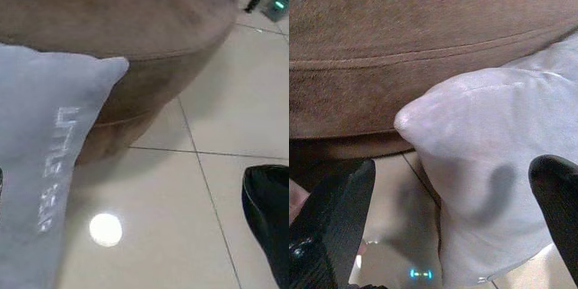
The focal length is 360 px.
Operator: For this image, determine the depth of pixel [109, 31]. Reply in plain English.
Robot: I'd say 37.5 centimetres.
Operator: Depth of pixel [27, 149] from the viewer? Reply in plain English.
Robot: 31.5 centimetres from the camera.
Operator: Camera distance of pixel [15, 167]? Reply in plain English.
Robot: 31.6 centimetres from the camera.
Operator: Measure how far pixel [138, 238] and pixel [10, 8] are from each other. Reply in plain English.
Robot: About 46.9 centimetres.
